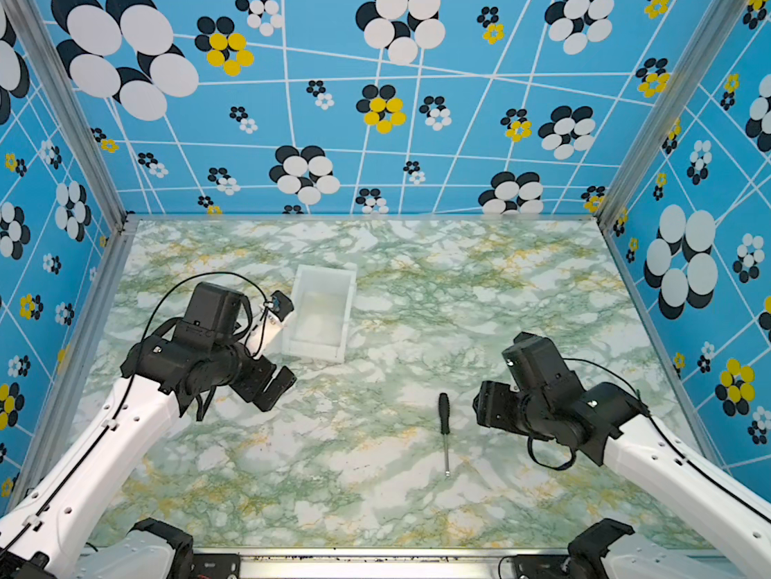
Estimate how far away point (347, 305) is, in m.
0.975
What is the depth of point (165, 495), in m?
0.835
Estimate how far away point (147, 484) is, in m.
0.843
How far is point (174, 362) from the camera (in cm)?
54.2
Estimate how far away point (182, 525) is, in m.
0.803
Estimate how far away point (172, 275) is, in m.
1.122
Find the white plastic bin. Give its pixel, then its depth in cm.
(323, 295), 107.8 cm
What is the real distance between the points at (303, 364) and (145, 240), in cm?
49.6
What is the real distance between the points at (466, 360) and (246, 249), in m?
0.538
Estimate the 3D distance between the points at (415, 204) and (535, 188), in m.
0.280
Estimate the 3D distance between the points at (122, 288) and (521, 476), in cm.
86.4
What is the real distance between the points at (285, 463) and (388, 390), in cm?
22.8
